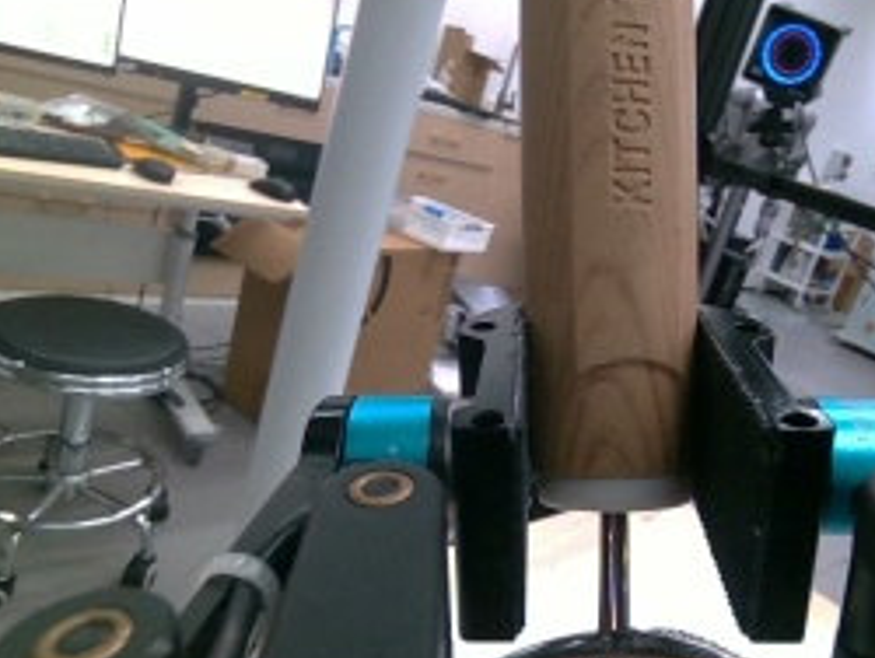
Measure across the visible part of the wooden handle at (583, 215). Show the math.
Physical size ~ 2.3 cm
Opposite edges: (523, 215), (694, 215)
Apparent size = 694 - 523 = 171 px
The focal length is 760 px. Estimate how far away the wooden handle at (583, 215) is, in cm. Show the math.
Depth = focal length * physical size / apparent size = 760 * 2.3 / 171 = 10.2 cm
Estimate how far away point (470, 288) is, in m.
2.831
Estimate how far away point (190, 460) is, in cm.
175.2
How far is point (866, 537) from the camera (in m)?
0.070
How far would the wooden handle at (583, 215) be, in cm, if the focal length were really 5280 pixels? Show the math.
Depth = focal length * physical size / apparent size = 5280 * 2.3 / 171 = 71.0 cm
